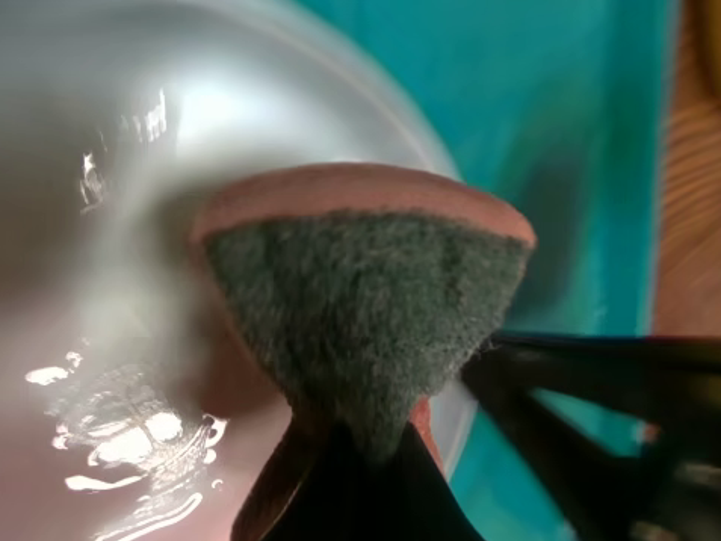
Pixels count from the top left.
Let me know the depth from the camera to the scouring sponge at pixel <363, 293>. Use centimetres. Estimated at 8.5 cm.
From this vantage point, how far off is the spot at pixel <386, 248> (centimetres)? The camera is 8.7 cm from the spot at pixel <386, 248>.
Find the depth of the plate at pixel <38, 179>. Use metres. I'd estimate 0.097 m.
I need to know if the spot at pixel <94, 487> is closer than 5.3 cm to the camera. No.
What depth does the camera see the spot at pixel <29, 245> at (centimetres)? About 10.0 cm from the camera.
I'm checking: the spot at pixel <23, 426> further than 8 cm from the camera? Yes.
